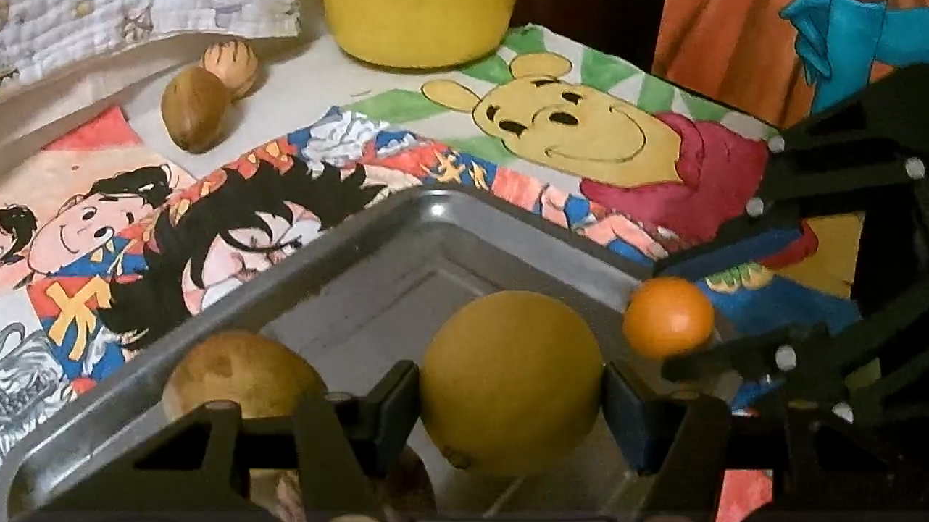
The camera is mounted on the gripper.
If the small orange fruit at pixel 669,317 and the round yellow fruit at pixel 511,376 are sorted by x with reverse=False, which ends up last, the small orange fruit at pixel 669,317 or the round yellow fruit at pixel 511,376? the small orange fruit
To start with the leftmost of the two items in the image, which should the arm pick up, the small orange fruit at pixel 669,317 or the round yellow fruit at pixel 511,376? the round yellow fruit
